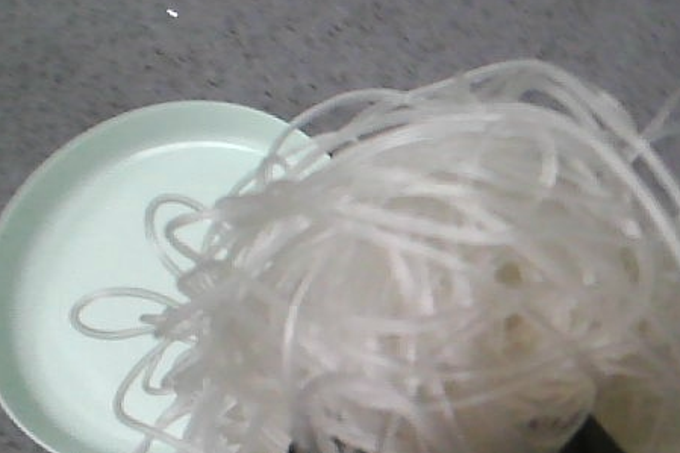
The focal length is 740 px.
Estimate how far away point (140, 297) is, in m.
0.365
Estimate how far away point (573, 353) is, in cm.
10.3
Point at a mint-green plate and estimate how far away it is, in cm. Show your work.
Position in the image: (67, 237)
Opposite edges: (23, 429), (174, 104)
Size in the image = √((174 − 23)² + (429 − 104)²) = 358 px
Real size ≈ 17.1 cm
Distance = focal length × real size / size in the image = 740 × 17.1 / 358 = 35.3 cm
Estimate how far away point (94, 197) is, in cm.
38.7
